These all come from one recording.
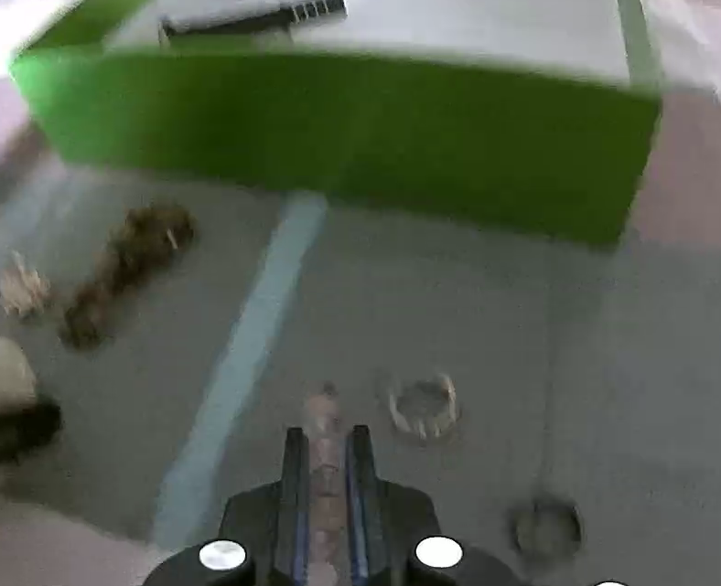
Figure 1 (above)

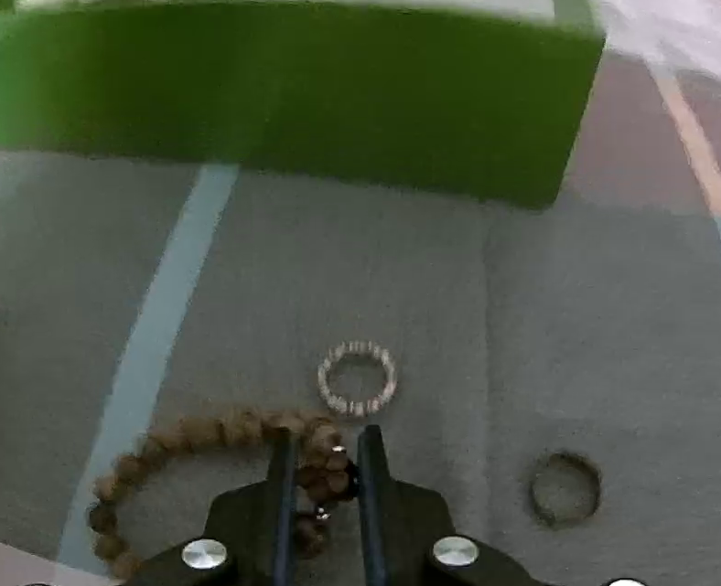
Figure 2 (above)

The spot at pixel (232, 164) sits 20.8 cm from the camera.
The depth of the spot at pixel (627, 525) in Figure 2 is 13.2 cm.
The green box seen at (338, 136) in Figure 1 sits 20.1 cm from the camera.
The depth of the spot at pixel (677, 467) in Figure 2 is 14.1 cm.
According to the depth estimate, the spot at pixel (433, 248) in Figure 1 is 21.3 cm from the camera.
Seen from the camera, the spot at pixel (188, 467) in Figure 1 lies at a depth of 17.0 cm.
